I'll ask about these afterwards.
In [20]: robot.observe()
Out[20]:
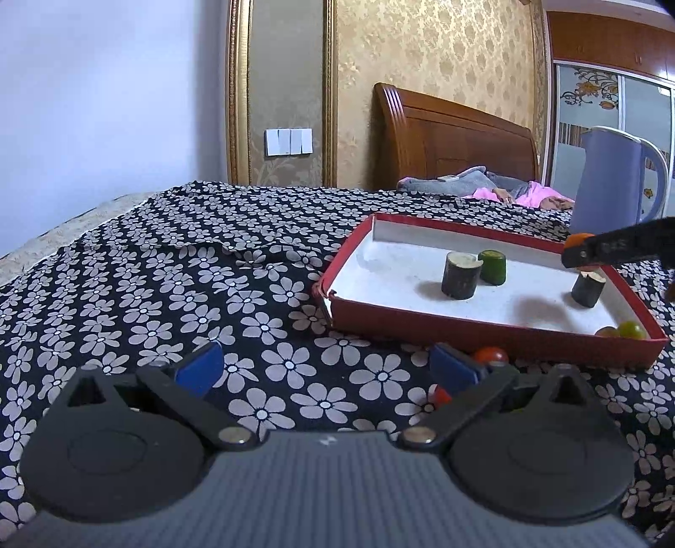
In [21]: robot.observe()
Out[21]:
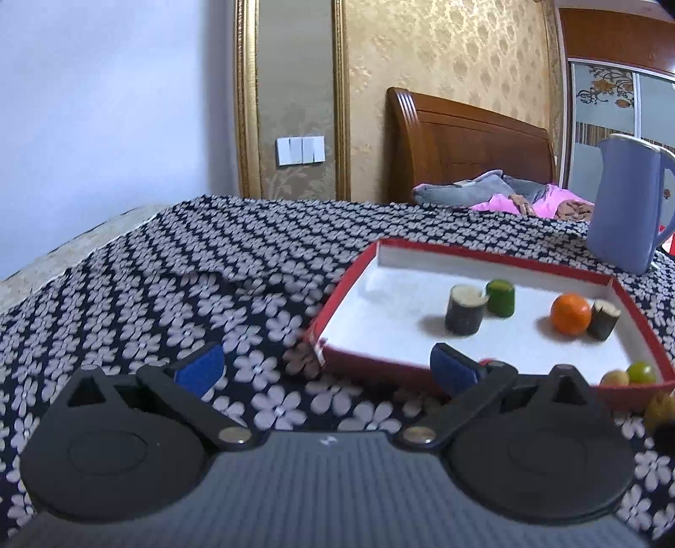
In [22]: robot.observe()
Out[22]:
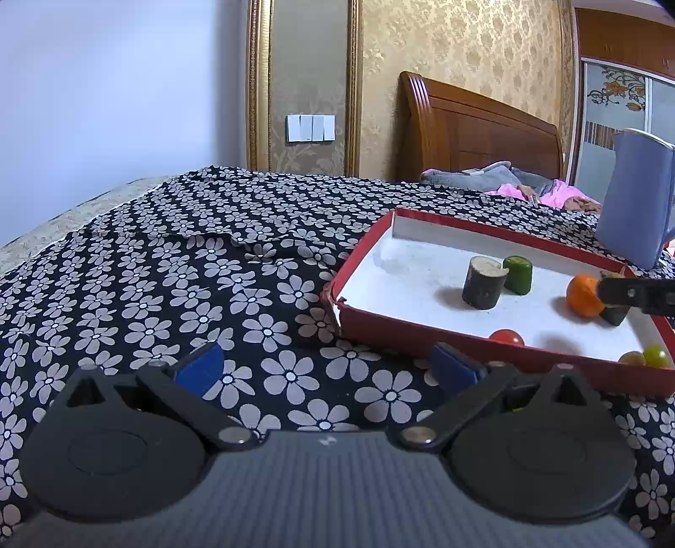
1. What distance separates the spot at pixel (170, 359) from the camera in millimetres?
The depth is 181 millimetres.
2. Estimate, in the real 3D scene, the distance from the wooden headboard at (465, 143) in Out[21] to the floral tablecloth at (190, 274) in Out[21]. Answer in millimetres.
~1392 millimetres
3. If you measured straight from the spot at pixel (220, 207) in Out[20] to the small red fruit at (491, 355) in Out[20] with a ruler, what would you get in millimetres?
approx 506 millimetres
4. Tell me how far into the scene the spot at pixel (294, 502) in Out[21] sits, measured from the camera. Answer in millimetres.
Its depth is about 42 millimetres.
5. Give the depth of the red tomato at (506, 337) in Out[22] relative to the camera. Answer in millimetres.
Depth: 177 millimetres.
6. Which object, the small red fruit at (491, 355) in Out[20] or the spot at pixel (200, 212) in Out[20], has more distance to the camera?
The spot at pixel (200, 212) in Out[20] is more distant.
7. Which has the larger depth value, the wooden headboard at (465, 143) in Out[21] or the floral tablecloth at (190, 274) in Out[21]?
The farther one is the wooden headboard.
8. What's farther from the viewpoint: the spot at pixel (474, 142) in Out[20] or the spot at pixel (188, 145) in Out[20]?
The spot at pixel (474, 142) in Out[20] is deeper.
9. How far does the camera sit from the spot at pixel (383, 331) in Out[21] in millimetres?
Depth: 264 millimetres.
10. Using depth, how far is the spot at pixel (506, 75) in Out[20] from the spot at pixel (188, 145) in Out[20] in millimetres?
Roughly 2151 millimetres in a straight line.
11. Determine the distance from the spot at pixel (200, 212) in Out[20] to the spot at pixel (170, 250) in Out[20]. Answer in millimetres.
About 181 millimetres, straight-line.
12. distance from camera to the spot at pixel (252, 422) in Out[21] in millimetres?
Somewhere near 180 millimetres.
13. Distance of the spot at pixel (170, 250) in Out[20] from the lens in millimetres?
It's roughly 353 millimetres from the lens.
